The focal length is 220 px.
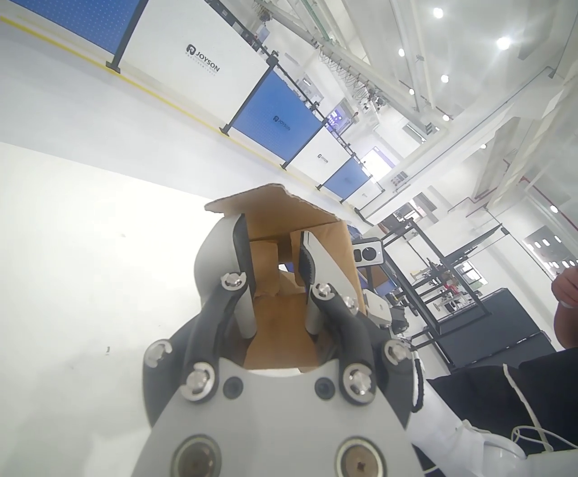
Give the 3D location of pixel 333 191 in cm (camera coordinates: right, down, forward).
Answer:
(130.0, -116.2, 534.2)

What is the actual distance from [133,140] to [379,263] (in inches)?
83.55

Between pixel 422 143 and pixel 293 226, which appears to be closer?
pixel 293 226

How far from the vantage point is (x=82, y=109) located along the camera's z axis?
4.913 ft

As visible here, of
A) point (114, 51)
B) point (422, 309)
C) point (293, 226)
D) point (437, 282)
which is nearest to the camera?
point (293, 226)

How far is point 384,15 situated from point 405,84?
69.59 inches

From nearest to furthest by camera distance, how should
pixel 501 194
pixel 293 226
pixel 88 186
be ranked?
1. pixel 293 226
2. pixel 88 186
3. pixel 501 194

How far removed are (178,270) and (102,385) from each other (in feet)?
0.728

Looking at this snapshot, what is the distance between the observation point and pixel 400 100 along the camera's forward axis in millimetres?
5289

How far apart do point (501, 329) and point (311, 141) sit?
438.2 centimetres

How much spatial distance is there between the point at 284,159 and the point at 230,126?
1.225 m

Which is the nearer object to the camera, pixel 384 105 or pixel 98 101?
pixel 98 101

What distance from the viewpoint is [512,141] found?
4.759 metres

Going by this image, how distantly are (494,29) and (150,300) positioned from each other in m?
5.966

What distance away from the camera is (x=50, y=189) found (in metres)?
0.352

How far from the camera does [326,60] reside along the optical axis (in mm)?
5130

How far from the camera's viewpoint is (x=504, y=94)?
391.8 cm

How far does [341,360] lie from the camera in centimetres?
6.8

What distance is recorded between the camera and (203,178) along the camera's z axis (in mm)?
2110

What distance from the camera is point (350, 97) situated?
5.696m

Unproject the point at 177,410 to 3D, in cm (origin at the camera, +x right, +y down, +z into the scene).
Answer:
(-2.7, 4.5, 5.4)

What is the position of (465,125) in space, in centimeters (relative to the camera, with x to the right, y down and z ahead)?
(402.9, -245.0, 443.9)

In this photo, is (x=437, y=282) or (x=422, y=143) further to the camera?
(x=422, y=143)
